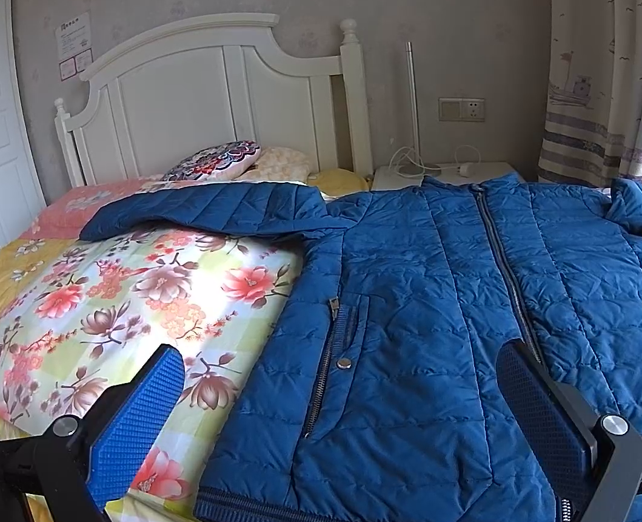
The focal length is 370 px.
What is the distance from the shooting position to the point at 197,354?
1.217 ft

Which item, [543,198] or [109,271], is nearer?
[109,271]

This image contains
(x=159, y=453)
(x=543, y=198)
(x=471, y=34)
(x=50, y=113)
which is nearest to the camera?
(x=159, y=453)

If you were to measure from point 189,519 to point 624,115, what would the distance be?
1044 millimetres

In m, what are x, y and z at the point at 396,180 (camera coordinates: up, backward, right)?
(0.258, -1.172, 0.242)

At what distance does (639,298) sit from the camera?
295 millimetres

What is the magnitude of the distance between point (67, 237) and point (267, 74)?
919 millimetres

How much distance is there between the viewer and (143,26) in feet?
3.932

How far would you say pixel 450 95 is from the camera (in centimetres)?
114.8

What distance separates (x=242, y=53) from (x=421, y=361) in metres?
1.258

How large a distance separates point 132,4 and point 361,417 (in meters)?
1.699

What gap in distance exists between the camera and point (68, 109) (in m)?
1.447

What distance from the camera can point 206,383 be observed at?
334 millimetres

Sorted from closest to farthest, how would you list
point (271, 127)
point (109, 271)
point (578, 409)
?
point (578, 409)
point (109, 271)
point (271, 127)

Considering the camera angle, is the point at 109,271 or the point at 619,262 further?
the point at 109,271

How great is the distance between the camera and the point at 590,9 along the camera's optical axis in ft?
2.122

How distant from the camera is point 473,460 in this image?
204mm

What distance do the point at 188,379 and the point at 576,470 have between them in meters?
0.345

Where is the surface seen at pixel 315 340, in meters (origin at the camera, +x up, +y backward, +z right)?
(-0.074, -0.345, -0.005)

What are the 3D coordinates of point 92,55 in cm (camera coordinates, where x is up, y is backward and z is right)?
(91.9, -129.5, -107.3)

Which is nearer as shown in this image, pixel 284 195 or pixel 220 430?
pixel 220 430

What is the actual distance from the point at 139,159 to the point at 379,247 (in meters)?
1.380

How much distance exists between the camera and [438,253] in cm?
45.2
